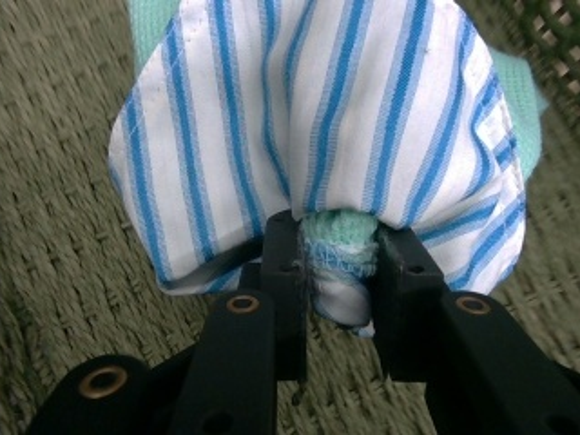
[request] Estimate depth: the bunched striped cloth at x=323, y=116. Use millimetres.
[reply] approx. 85 mm
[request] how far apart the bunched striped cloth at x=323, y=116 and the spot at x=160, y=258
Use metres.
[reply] approx. 0.056 m
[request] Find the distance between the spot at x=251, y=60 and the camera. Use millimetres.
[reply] approx. 92 mm
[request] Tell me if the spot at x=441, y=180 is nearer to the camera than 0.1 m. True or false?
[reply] true
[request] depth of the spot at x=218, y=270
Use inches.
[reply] approx. 4.5 in
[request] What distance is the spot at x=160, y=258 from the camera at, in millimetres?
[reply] approx. 104 mm
